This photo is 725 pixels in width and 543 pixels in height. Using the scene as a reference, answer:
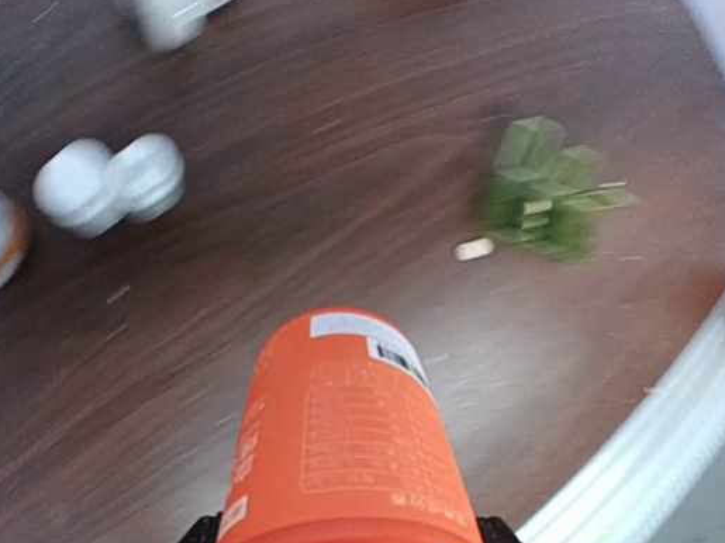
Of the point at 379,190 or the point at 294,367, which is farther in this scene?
the point at 379,190

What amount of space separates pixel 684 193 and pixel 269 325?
1.390 feet

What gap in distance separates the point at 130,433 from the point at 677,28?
692 millimetres

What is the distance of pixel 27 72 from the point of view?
231mm

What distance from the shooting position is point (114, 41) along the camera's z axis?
0.251 meters

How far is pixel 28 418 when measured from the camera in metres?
0.215

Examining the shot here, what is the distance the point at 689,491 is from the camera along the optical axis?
37.6 cm

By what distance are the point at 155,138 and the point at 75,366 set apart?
14.0 centimetres

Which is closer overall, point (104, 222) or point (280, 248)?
point (104, 222)

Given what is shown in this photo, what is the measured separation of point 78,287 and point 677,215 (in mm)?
503

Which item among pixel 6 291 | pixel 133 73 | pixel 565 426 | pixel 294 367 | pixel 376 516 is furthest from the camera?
pixel 565 426

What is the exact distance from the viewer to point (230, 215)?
10.44 inches

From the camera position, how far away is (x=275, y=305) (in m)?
0.268

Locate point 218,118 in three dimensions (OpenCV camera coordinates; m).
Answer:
(-0.086, -0.093, 0.268)

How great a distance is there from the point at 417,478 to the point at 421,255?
0.759 ft

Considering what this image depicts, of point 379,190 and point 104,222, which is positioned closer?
point 104,222

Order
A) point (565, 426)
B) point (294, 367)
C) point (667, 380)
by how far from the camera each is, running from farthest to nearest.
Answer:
point (667, 380) → point (565, 426) → point (294, 367)

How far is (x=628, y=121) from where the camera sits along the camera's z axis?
0.387m

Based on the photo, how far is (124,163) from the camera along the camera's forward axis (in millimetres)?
201

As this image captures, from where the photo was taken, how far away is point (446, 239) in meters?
0.308

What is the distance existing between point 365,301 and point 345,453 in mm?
208

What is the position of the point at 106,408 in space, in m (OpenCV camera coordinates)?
(-0.144, 0.076, 0.231)

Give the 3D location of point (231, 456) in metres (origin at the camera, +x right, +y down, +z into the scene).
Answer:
(-0.075, 0.106, 0.251)
